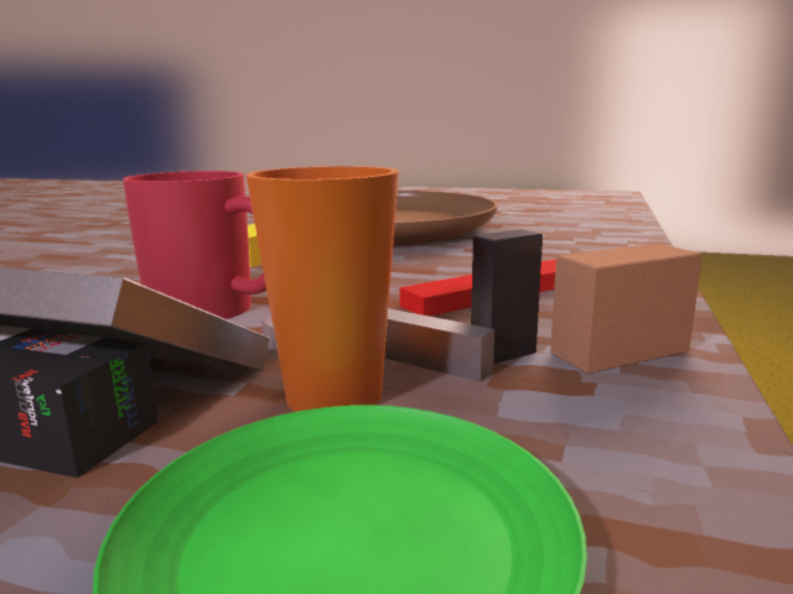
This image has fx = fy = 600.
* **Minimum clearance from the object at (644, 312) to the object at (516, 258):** 0.8 cm
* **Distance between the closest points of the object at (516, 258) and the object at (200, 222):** 12.7 cm
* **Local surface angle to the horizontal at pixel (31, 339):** 0°
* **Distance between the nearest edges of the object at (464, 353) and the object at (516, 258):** 0.6 cm
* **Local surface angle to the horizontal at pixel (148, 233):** 89°
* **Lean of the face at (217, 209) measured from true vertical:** 1°
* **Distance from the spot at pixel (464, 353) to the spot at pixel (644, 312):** 9.9 cm
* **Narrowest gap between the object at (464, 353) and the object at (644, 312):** 4.2 cm
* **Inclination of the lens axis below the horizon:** 17°
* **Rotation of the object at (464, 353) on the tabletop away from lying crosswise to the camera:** 34°
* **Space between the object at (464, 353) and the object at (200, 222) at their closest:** 6.3 cm
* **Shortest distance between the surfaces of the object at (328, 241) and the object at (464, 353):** 2.6 cm
